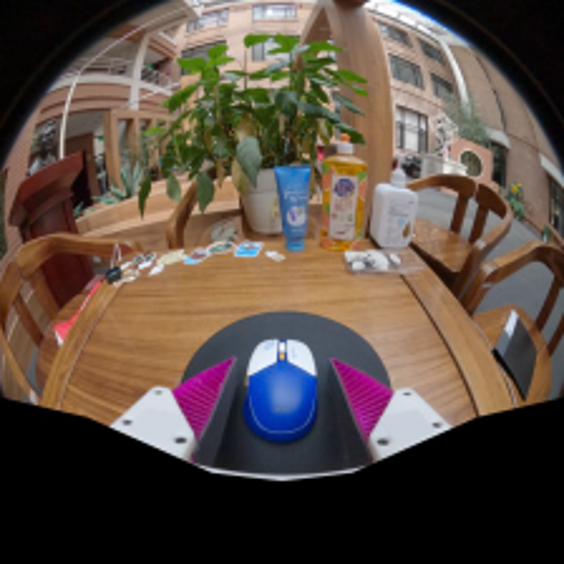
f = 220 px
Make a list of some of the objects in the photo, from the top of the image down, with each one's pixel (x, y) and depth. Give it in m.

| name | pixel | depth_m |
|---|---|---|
| orange liquid soap bottle | [343, 174] | 0.323 |
| blue squeeze tube | [293, 182] | 0.341 |
| white plastic bottle | [394, 215] | 0.365 |
| sticker | [248, 248] | 0.435 |
| sticker | [220, 248] | 0.440 |
| sticker | [197, 255] | 0.421 |
| wooden chair | [451, 258] | 0.694 |
| sticker | [169, 258] | 0.421 |
| clear plastic packet | [386, 260] | 0.359 |
| blue and white computer mouse | [280, 406] | 0.150 |
| black round mouse pad | [333, 444] | 0.141 |

